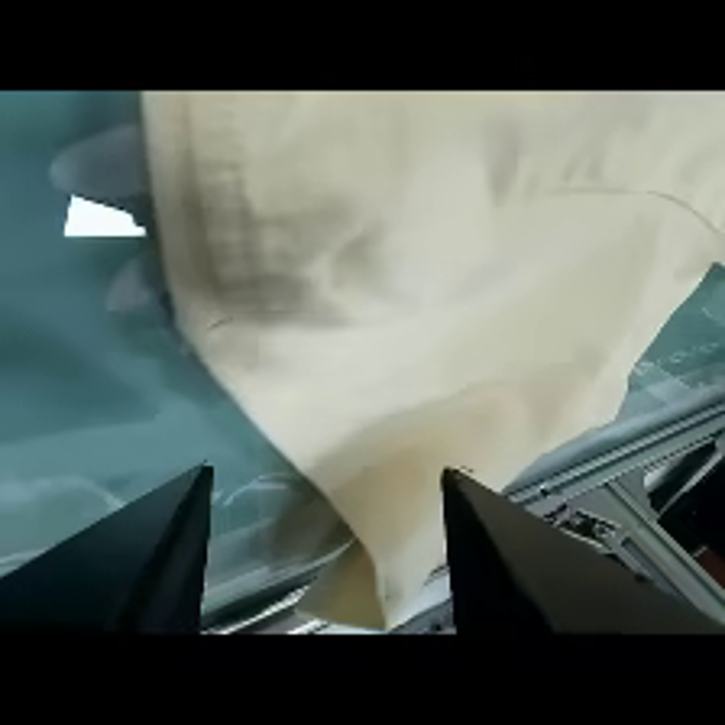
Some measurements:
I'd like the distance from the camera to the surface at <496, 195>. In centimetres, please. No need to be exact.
19 centimetres
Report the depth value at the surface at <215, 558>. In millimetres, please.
242 millimetres
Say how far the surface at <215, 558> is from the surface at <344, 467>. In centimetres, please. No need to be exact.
5 centimetres
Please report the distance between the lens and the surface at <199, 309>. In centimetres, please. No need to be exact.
16 centimetres
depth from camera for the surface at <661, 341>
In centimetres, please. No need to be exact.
35 centimetres
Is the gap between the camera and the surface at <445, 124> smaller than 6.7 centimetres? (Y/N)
N
